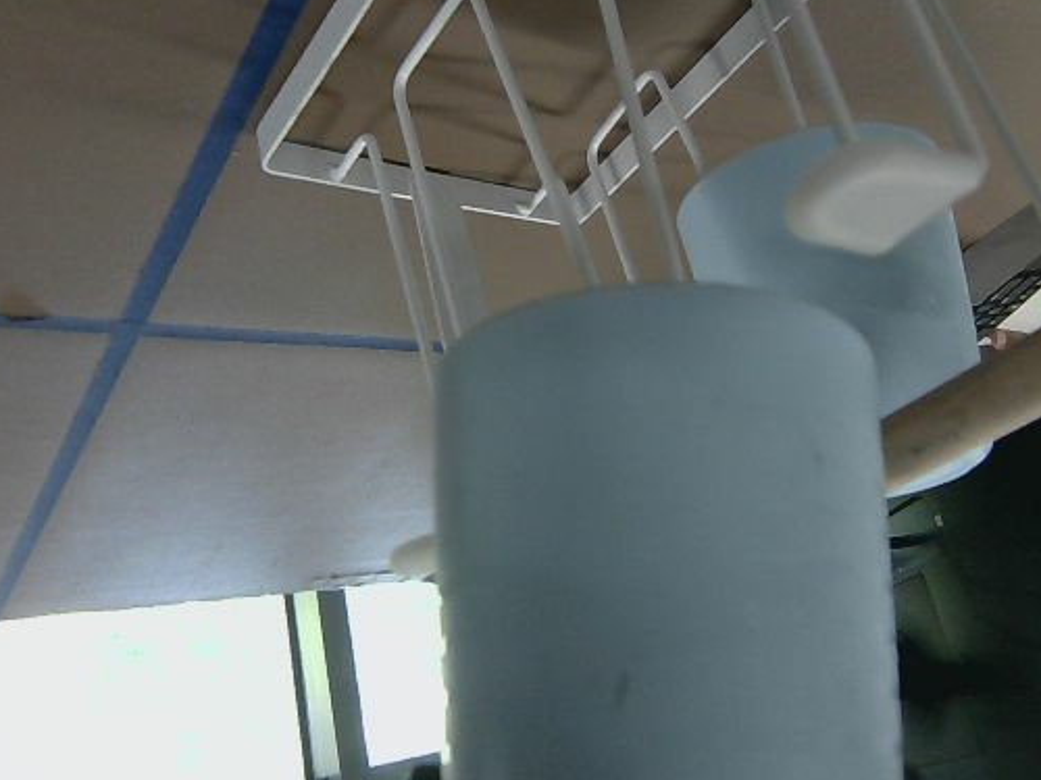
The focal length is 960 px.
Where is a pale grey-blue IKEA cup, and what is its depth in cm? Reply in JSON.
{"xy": [667, 583], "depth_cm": 10.9}
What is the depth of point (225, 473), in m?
0.535
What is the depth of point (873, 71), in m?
0.369
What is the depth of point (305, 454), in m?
0.544
